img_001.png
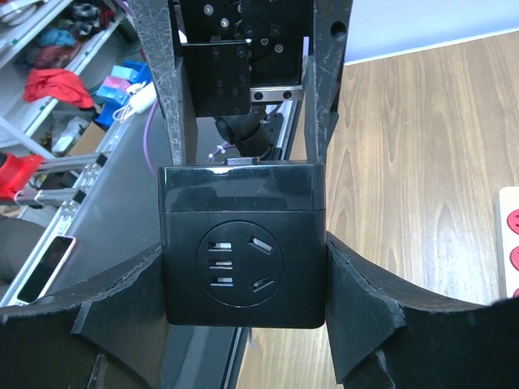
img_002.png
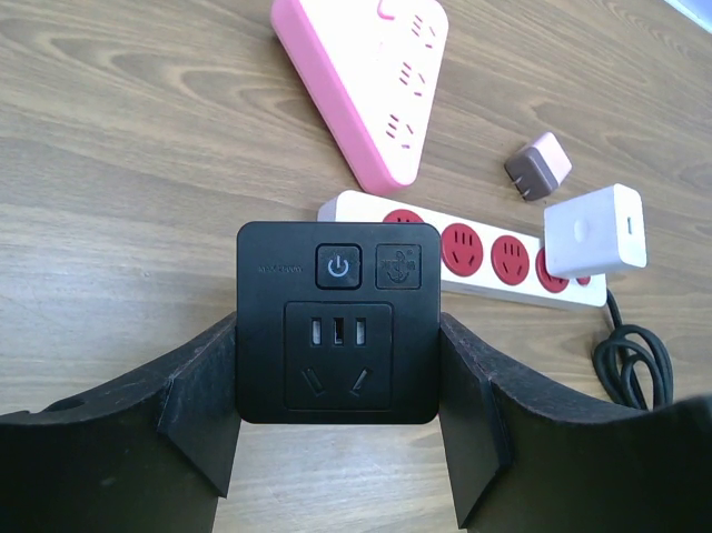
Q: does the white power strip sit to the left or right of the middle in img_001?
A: right
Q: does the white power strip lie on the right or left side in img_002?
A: right
